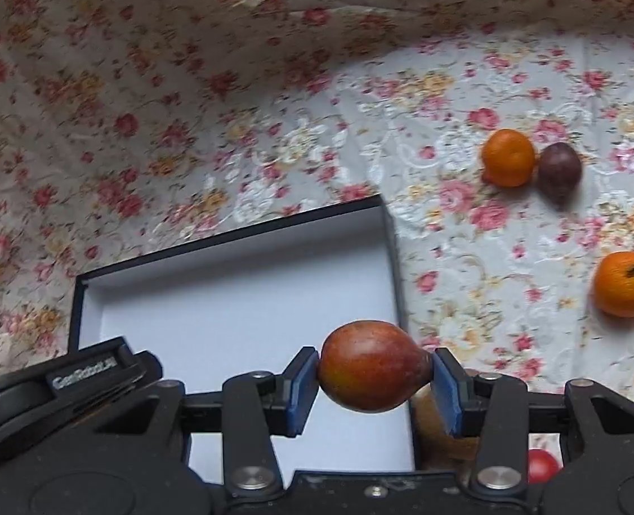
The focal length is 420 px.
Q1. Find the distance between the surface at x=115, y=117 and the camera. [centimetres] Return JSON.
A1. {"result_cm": 38.1}

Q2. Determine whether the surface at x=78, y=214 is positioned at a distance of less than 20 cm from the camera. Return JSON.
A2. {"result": false}

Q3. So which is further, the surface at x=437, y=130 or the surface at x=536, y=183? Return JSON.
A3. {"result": "surface at x=437, y=130"}

